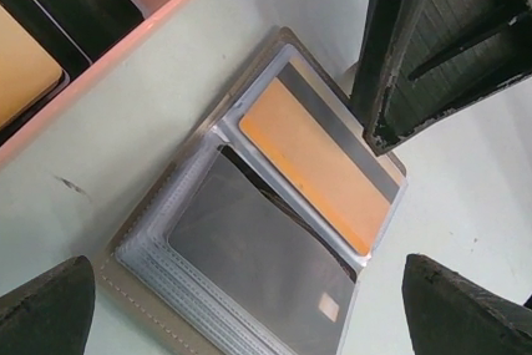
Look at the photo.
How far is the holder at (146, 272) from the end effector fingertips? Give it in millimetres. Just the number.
45
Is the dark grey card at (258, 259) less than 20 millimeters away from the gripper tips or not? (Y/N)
N
